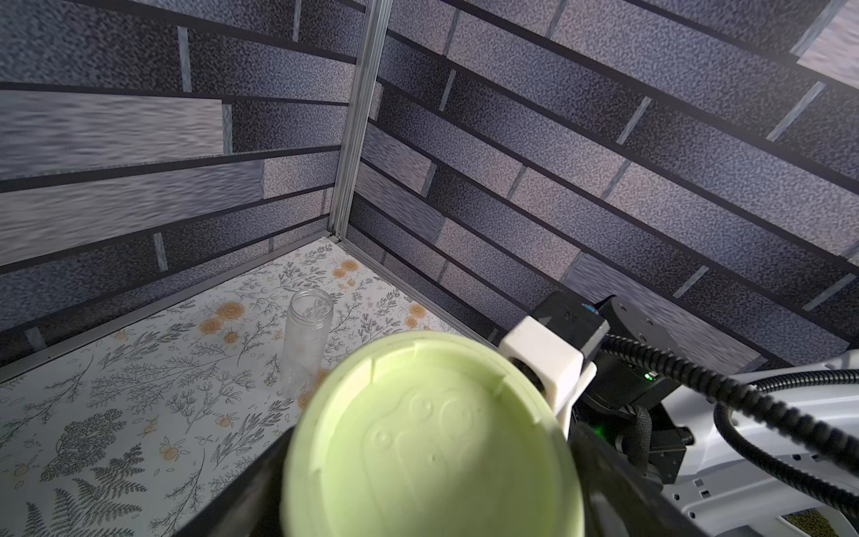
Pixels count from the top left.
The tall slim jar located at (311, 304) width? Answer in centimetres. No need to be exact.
5 centimetres.

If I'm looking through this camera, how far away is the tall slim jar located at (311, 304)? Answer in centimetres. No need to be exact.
39 centimetres.

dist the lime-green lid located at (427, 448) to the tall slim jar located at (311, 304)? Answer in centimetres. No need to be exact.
34 centimetres.

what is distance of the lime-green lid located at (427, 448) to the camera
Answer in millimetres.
86 millimetres.

